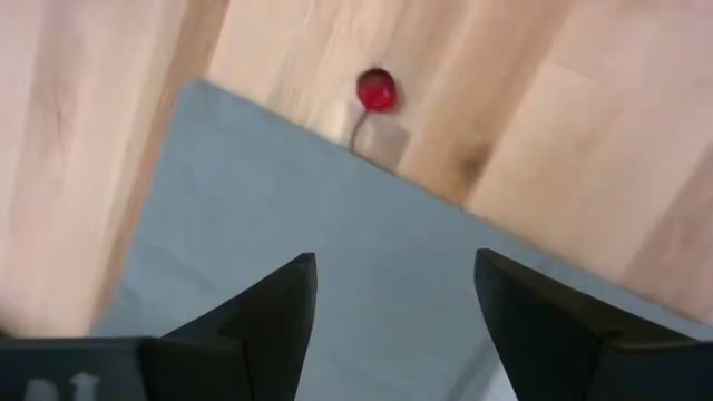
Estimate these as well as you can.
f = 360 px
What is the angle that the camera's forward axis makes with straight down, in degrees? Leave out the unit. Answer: 17
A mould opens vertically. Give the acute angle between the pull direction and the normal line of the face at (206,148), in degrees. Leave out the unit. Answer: 0
